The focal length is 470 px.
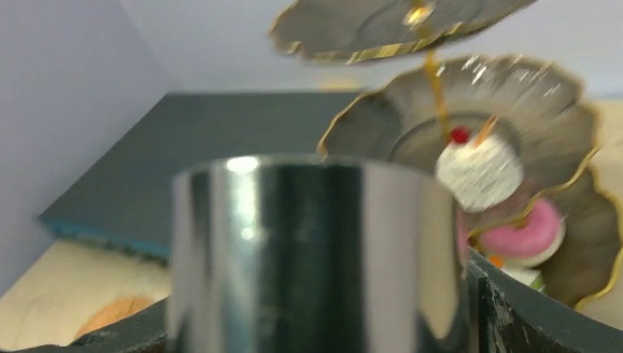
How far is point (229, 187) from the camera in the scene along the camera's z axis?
0.260 feet

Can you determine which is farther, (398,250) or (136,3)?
(136,3)

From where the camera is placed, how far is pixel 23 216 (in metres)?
0.716

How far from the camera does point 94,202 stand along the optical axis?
2.143ft

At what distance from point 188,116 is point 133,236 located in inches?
9.31

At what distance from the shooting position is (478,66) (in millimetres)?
378

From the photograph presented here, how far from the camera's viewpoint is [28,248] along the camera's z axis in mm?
724

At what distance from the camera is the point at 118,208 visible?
0.620 meters

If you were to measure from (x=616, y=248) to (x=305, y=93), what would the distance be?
442mm

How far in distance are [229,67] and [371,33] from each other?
576 mm

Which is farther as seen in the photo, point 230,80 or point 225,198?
point 230,80

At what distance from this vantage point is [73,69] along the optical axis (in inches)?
30.09

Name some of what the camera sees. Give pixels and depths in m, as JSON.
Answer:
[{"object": "white cupcake", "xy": [479, 170], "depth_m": 0.280}, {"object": "pink macaron", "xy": [533, 237], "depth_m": 0.358}]

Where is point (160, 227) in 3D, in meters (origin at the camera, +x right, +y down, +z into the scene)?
(-0.170, 0.059, 0.553)

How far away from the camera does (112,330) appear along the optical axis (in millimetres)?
81

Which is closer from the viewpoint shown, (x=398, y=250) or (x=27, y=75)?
(x=398, y=250)

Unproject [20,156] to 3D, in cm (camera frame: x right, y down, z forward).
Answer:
(-41.0, -2.7, 71.1)
